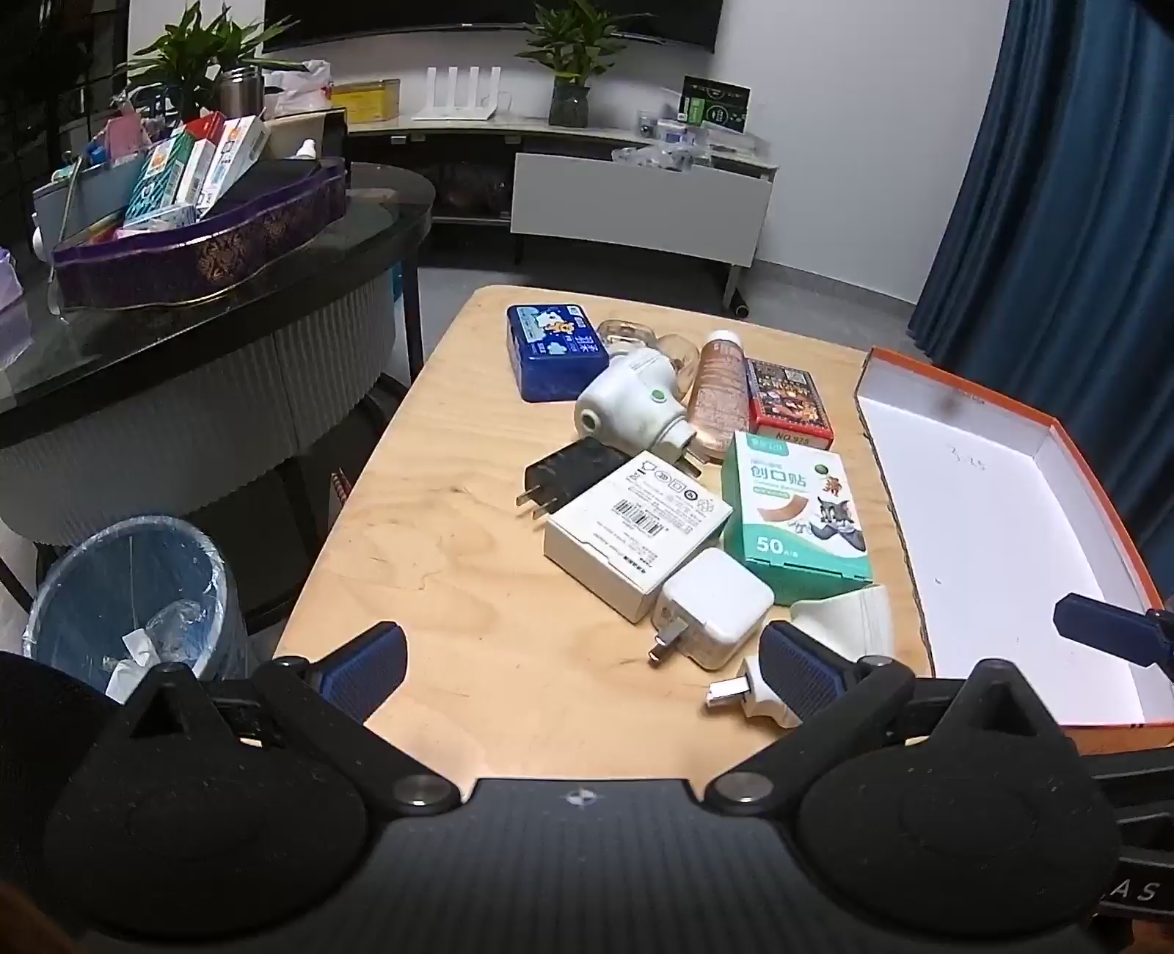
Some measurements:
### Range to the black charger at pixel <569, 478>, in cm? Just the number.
27.5

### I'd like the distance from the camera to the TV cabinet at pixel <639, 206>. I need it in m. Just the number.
1.139

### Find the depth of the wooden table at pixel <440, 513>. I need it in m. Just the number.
0.275

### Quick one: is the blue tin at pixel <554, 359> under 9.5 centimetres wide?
yes

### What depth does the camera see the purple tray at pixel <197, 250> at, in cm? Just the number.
28.5

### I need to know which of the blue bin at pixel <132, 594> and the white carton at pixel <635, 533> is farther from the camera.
blue bin

